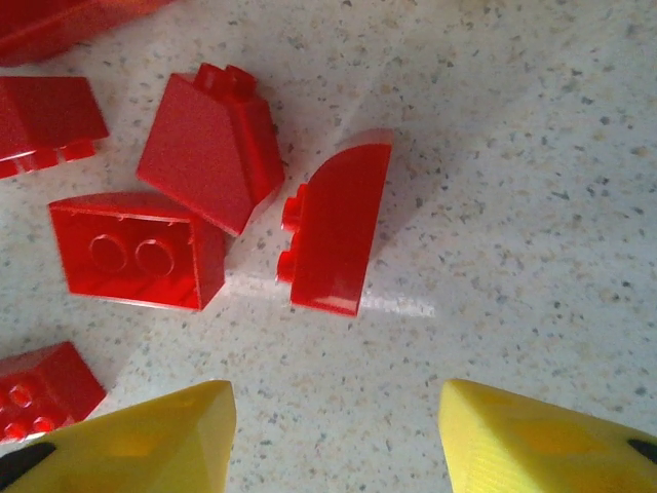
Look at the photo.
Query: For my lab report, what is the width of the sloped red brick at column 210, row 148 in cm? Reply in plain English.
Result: The physical width of the sloped red brick at column 210, row 148 comes out to 4.0 centimetres.
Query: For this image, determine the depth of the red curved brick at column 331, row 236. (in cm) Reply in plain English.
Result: The distance from the camera to the red curved brick at column 331, row 236 comes out to 10.3 centimetres.
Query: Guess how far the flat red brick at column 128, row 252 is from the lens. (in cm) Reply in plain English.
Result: The distance from the camera to the flat red brick at column 128, row 252 comes out to 12.5 centimetres.
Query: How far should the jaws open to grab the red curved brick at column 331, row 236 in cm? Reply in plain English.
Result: In reality, the red curved brick at column 331, row 236 is 2.5 centimetres wide.
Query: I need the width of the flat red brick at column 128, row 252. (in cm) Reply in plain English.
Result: To fit around the flat red brick at column 128, row 252, the fingers should spread 3.6 centimetres.
